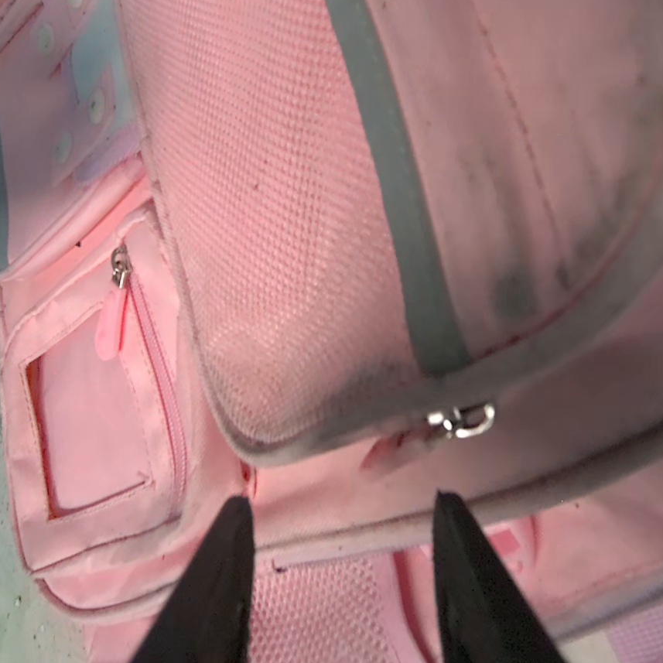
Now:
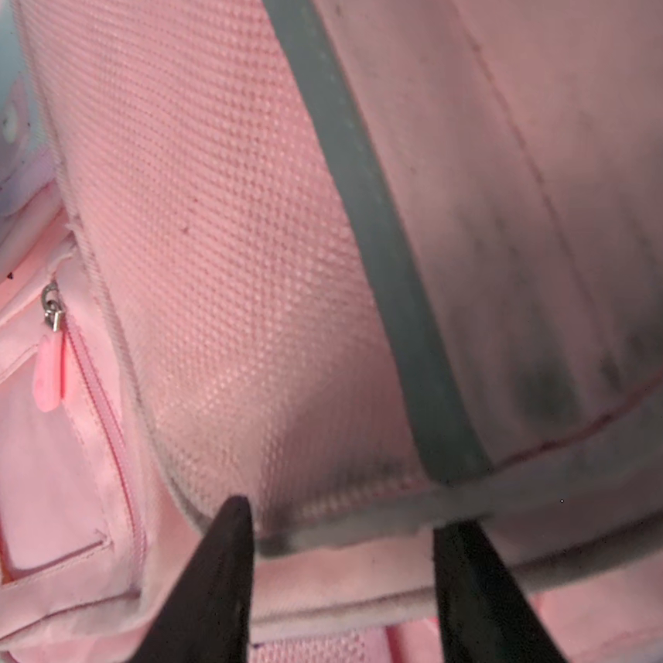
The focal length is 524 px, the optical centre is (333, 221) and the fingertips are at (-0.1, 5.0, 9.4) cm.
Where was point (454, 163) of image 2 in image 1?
[460, 119]
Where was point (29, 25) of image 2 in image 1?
[128, 22]
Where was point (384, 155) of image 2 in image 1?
[409, 116]
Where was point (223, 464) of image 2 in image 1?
[264, 384]
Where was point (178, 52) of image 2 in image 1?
[259, 43]
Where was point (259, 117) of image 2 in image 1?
[321, 94]
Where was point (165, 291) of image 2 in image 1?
[234, 238]
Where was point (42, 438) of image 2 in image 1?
[97, 387]
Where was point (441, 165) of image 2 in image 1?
[450, 120]
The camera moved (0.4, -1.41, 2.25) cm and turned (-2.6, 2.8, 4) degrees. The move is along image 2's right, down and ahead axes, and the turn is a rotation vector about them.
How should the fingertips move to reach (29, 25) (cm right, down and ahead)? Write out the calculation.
Same point in image 1: (128, 22)
Lens distortion: small
With the camera's turn undone = (128, 22) rotated by (2.6, -2.8, -4) degrees = (79, 6)
Shift in x = 79 − 29 = 50 px
Pixels from centre = 79 − 333 = -254 px
Depth = (focal length × move right − pixels from centre × move ahead) / shift = (524 × 0.4 − (-254) × 2.25) / 50 = (209.6 − (-571.5)) / 50 = 781.1 / 50 = 15.6 cm
Right of the camera ≈ -9.1 cm
Down from the camera ≈ -5.5 cm
Offset = (right, down, depth) − fingertips = (-9.1, -5.5, 15.6) − (-0.1, 5.0, 9.4) = (-9.0, -10.5, 6.2) cm
Between the fingers? no
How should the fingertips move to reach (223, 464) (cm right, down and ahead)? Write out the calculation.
Same point in image 1: (264, 384)
Lens distortion: small
With the camera's turn undone = (264, 384) rotated by (2.6, -2.8, -4) degrees = (250, 365)
Shift in y = 365 − 464 = -99 px
Pixels from centre = 365 − 221 = 144 px
Depth = (focal length × move down − pixels from centre × move ahead) / shift = (524 × (-1.41) − 144 × 2.25) / (-99) = (-738.84 − 324) / (-99) = -1062.84 / (-99) = 10.7 cm
Right of the camera ≈ -2.3 cm
Down from the camera ≈ 4.6 cm
Offset = (right, down, depth) − fingertips = (-2.3, 4.6, 10.7) − (-0.1, 5.0, 9.4) = (-2.2, -0.4, 1.3) cm
Between the fingers? maybe
